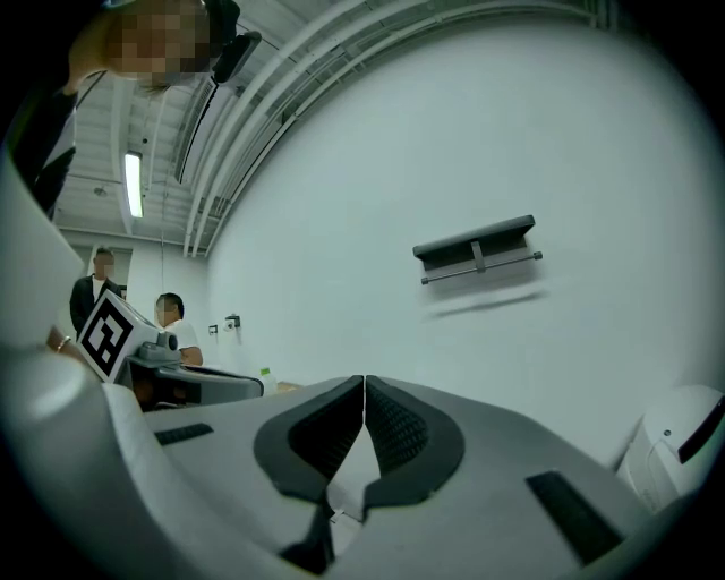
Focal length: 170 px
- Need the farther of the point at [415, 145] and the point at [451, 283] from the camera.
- The point at [415, 145]
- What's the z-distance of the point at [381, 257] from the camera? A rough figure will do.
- About 0.55 meters
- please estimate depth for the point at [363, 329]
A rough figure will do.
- About 0.58 meters
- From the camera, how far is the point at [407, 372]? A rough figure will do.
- About 0.48 meters
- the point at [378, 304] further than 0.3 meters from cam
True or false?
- True
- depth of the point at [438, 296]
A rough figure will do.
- About 0.45 meters
